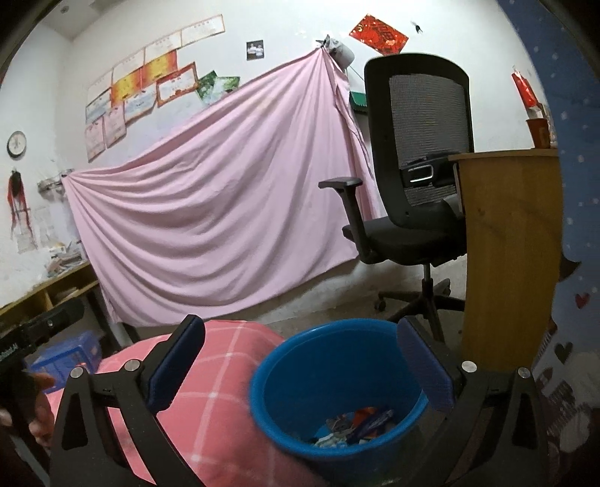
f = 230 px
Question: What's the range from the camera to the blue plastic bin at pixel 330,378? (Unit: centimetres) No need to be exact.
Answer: It's roughly 40 centimetres from the lens.

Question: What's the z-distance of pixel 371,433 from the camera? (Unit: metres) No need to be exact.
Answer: Pixel 371,433 sits about 0.33 metres away.

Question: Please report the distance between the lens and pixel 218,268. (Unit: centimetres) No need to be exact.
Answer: I'd estimate 112 centimetres.

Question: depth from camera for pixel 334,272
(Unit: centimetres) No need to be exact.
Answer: It's 121 centimetres away.

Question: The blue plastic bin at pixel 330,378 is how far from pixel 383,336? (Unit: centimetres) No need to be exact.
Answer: About 14 centimetres apart.

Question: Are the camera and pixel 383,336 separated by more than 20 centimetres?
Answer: yes

